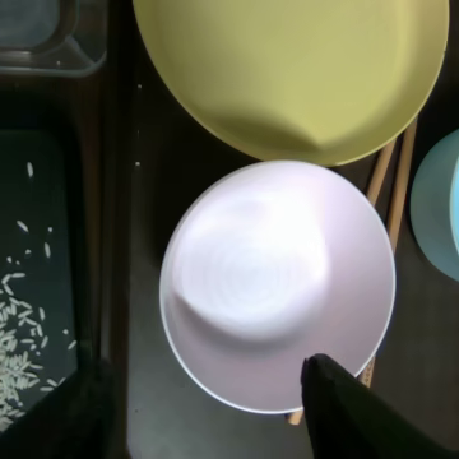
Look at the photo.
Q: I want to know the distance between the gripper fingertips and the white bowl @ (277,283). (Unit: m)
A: 0.152 meters
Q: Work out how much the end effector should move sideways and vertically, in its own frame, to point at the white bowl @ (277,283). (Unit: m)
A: right by 0.042 meters / down by 0.062 meters
